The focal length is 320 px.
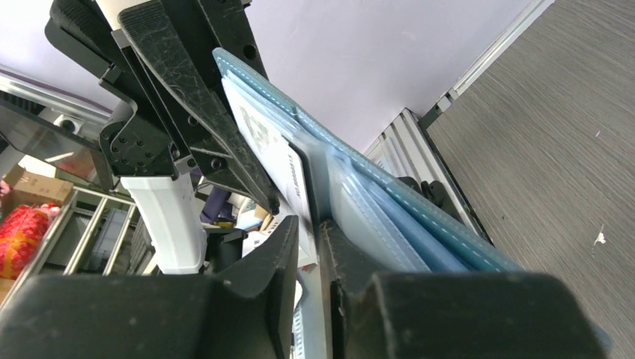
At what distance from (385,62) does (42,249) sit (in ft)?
12.457

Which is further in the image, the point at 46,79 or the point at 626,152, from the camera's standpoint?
the point at 46,79

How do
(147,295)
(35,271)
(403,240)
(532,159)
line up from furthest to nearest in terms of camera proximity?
1. (35,271)
2. (532,159)
3. (403,240)
4. (147,295)

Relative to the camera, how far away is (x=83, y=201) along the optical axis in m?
3.708

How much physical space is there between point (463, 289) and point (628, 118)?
0.458 m

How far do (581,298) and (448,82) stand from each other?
46.3cm

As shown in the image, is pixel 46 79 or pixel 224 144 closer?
pixel 224 144

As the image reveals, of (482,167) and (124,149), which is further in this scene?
(482,167)

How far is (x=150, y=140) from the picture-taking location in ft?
0.914

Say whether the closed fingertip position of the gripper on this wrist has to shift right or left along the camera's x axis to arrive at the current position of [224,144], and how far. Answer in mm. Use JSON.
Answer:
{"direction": "left", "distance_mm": 40}

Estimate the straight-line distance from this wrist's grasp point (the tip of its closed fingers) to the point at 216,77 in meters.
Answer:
0.092

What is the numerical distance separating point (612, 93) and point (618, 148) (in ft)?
0.229

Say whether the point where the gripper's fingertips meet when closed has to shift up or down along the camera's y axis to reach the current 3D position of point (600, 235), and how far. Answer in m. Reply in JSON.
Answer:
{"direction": "down", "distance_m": 0.037}

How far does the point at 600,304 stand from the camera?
0.316 meters

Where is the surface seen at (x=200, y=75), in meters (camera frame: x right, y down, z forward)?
(-0.059, -0.057, 0.169)

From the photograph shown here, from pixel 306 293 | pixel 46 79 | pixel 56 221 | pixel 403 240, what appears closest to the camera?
pixel 403 240

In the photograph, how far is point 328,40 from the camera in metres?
0.574

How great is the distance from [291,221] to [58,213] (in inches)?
164.21

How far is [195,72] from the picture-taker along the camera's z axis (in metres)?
0.160

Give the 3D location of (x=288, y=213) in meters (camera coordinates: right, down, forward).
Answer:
(-0.012, 0.014, 0.151)

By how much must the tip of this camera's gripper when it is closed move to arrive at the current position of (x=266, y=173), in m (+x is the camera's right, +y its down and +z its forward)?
(-0.019, -0.022, 0.001)

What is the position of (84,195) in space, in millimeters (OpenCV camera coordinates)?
(-2628, 138, 3677)

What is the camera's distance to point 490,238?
0.436 meters

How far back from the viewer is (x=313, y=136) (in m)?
0.113

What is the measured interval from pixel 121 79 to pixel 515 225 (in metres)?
0.460

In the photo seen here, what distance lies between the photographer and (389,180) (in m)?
0.102

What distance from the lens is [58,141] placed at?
1.709 ft
